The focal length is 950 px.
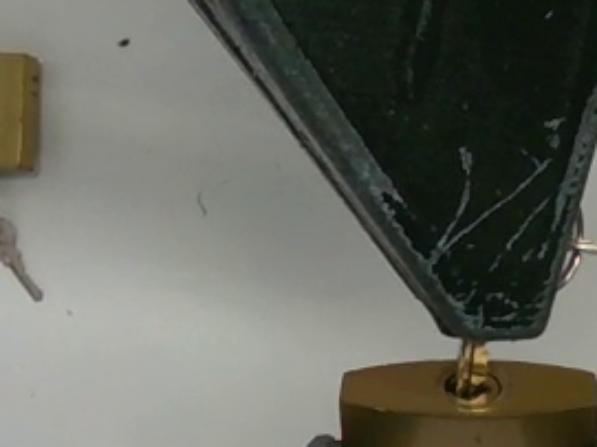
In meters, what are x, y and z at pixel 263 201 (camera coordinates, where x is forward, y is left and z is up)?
(0.406, 0.013, 0.008)

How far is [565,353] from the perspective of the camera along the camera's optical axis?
1.136ft

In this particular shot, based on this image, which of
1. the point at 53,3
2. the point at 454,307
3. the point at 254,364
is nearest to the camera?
the point at 454,307

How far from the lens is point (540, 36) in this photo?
9.9 cm

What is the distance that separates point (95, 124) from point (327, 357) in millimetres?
148

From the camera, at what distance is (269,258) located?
40.3 cm

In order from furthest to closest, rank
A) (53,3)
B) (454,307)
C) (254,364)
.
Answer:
(53,3) → (254,364) → (454,307)

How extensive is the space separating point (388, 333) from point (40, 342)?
0.546 feet

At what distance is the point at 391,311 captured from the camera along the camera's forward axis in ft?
1.240

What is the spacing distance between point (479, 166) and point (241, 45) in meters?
0.028

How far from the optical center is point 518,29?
0.098 meters

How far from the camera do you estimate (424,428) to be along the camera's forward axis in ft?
0.424

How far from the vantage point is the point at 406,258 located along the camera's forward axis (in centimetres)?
10.7

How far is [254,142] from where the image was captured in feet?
1.344

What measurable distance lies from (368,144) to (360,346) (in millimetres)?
291

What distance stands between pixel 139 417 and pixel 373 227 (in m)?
0.339

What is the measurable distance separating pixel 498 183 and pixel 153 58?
1.132 feet

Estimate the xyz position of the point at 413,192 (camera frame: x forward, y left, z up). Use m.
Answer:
(0.102, -0.012, 0.003)

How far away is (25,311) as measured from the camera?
455mm

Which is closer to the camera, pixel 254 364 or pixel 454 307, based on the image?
pixel 454 307

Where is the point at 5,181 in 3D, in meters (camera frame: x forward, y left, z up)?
(0.464, 0.128, 0.017)
